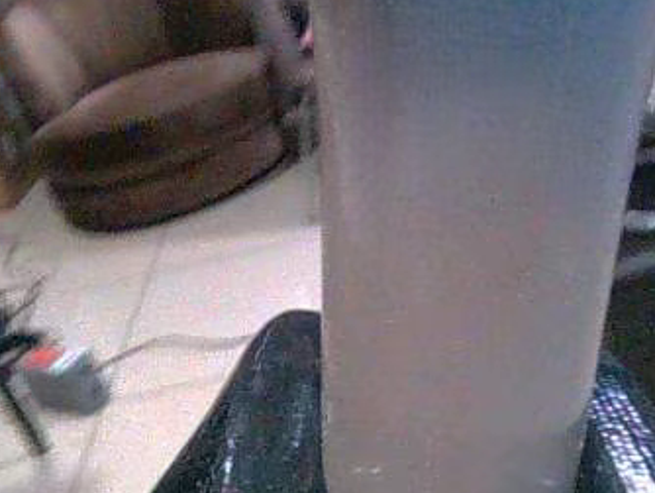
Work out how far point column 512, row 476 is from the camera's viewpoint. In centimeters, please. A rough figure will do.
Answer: Approx. 6 centimeters.
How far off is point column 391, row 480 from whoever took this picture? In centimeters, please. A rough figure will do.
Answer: Approx. 6 centimeters.
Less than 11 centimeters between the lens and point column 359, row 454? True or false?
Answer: True.
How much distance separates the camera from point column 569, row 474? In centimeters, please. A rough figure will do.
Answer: Approx. 6 centimeters.
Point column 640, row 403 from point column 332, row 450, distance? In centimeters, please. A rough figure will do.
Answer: Approx. 3 centimeters.
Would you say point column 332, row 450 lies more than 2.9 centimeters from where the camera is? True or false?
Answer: True.
